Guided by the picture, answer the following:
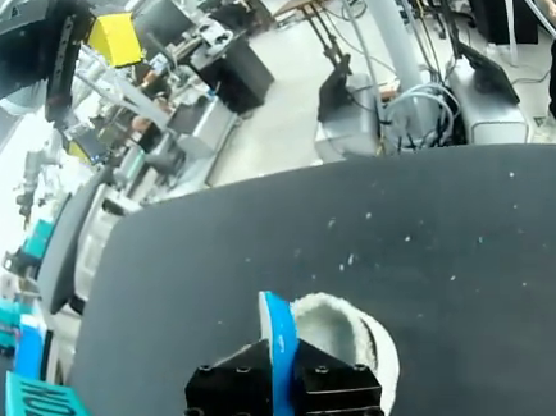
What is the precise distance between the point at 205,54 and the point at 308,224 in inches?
92.59

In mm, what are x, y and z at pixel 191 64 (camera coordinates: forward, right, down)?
(1871, -678, -1165)

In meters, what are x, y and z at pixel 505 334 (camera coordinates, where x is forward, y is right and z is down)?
(0.104, 0.136, 0.069)

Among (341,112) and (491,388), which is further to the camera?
(341,112)

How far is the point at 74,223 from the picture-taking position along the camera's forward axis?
0.976m

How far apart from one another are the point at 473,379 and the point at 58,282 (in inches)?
48.81

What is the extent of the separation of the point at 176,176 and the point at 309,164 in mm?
1203

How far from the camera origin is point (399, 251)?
175 mm

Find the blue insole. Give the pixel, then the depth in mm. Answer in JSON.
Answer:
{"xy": [281, 356], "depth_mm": 92}

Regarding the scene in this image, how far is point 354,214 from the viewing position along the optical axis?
8.36 inches

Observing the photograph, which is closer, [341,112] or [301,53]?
[341,112]

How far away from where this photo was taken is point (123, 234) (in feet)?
1.569

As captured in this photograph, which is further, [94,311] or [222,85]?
[222,85]

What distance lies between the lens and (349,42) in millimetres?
1980

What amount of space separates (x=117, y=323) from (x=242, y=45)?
2175mm

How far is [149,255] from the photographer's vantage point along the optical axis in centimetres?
36.7

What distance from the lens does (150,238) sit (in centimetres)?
39.1

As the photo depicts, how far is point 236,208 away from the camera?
30.2cm
